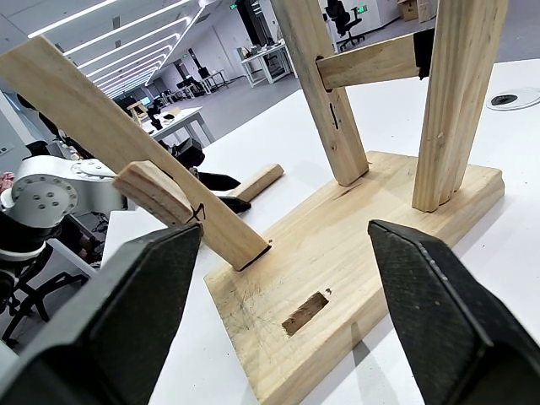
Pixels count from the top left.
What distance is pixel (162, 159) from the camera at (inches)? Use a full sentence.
Looking through the camera, pixel (162, 159) is about 7.3in away.
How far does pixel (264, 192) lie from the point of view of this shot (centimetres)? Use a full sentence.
From the viewpoint of this photo, pixel (264, 192) is 40.2cm away.
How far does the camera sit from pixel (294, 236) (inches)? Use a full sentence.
Pixel (294, 236) has a depth from the camera of 9.4in.
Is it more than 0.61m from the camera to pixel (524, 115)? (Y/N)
N.
